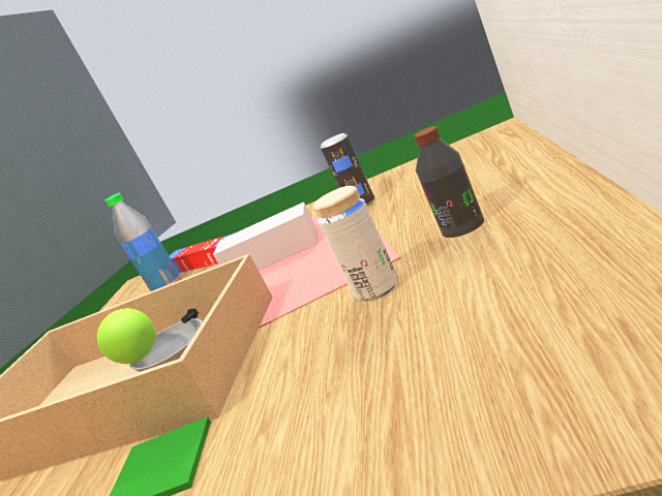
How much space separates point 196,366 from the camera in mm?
571

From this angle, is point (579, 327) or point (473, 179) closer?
point (579, 327)

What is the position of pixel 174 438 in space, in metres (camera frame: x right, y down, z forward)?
(-0.161, 0.196, 0.566)

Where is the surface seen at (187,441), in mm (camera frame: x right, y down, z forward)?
(-143, 193, 549)

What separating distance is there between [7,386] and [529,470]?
0.728m

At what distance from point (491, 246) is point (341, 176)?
38.9 cm

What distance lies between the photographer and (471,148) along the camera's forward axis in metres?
1.059

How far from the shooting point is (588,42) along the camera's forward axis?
1.889 ft

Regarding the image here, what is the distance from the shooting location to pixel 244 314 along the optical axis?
0.710m

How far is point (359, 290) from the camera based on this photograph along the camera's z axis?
0.663 meters

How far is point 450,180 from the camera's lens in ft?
2.282

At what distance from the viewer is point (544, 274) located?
55.6 cm

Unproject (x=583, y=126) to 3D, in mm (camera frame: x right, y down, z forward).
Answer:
(318, -153, 701)

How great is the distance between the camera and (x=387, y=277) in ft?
2.158

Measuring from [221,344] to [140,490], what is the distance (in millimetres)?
175

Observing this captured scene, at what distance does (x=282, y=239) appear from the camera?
0.934 metres

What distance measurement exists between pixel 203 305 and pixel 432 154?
0.400 meters

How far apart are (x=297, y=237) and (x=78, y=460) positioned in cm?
46.4

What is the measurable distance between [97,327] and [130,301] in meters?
0.081
